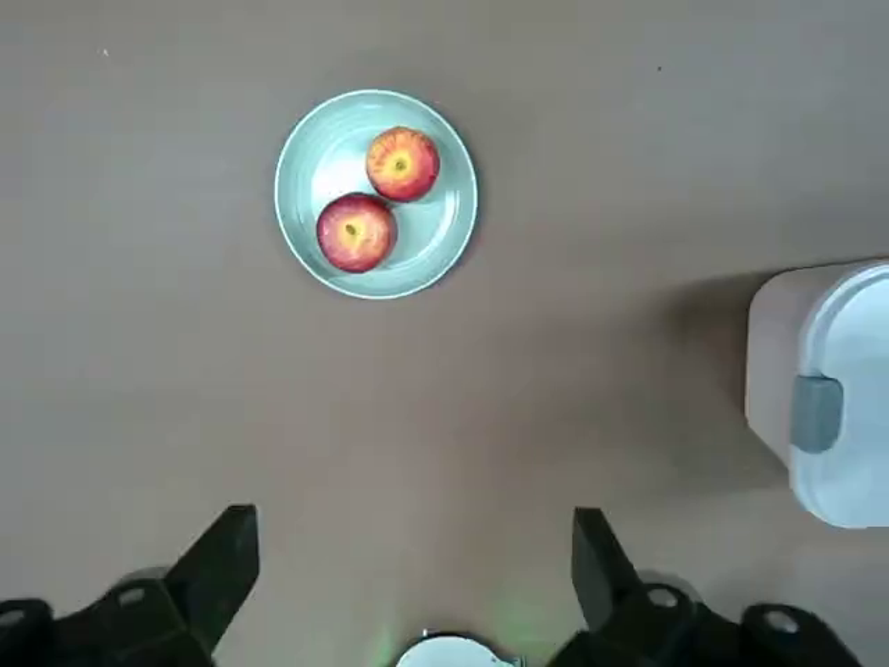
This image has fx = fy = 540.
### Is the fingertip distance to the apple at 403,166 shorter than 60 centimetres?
Yes

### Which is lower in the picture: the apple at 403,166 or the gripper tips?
The gripper tips

